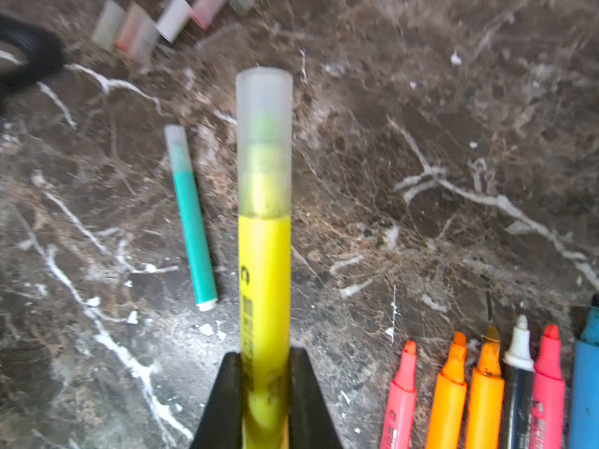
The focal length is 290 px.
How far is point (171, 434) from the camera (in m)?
0.218
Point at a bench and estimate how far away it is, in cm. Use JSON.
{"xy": [481, 168], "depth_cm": 19.0}
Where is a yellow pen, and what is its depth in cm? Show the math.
Pixel: (263, 268)
Opposite edges: (238, 265), (290, 265)
Size in pixels = 290 - 238 = 52 px
True size ≈ 1.4 cm
Distance = focal length * true size / size in pixels = 290 * 1.4 / 52 = 7.8 cm
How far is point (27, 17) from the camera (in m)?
0.288
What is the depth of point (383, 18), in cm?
21.3
